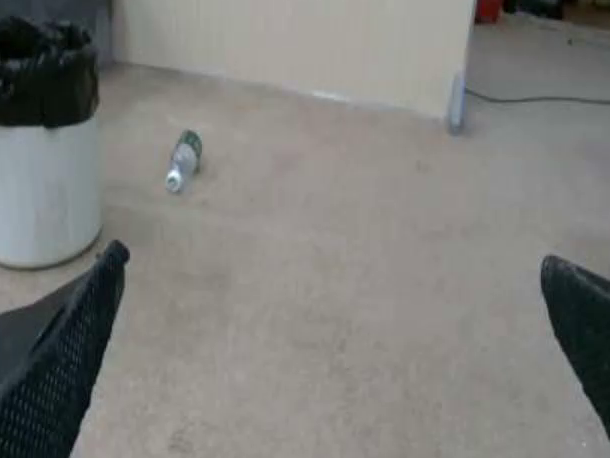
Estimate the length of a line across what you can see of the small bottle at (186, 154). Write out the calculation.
Real span ≈ 13.8 cm
Edge pixels: (177, 192), (193, 131)
Span in the image = √((193 - 177)² + (192 - 131)²) = 63 px
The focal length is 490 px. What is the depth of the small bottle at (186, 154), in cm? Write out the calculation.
Depth = focal length · real span / span in the image = 490 · 13.8 / 63 = 107.3 cm
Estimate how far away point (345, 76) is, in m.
1.615
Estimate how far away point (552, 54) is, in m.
2.672
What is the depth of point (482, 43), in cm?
268.5
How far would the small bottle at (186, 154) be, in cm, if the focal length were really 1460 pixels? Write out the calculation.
Depth = focal length · real span / span in the image = 1460 · 13.8 / 63 = 319.8 cm
